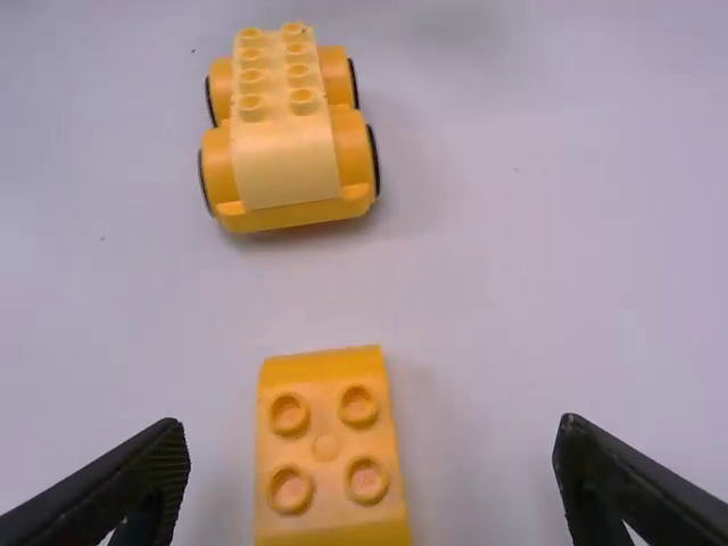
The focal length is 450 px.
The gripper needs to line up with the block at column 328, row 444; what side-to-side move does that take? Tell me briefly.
Around 0.9 cm to the left.
